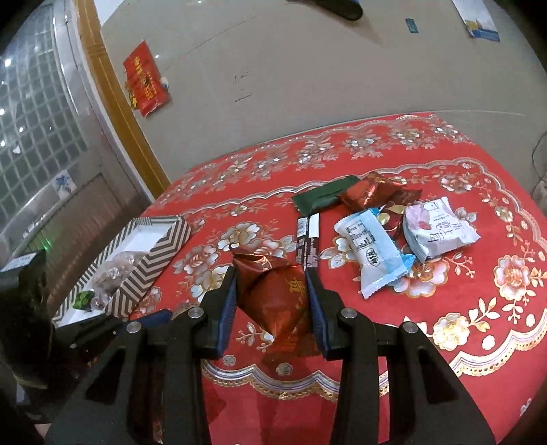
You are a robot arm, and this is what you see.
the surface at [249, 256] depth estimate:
0.11 m
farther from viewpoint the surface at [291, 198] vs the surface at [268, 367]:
the surface at [291, 198]
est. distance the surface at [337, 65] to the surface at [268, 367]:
0.63 m
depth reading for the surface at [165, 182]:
0.82 m
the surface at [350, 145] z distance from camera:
0.37 m
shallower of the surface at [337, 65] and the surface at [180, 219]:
the surface at [180, 219]
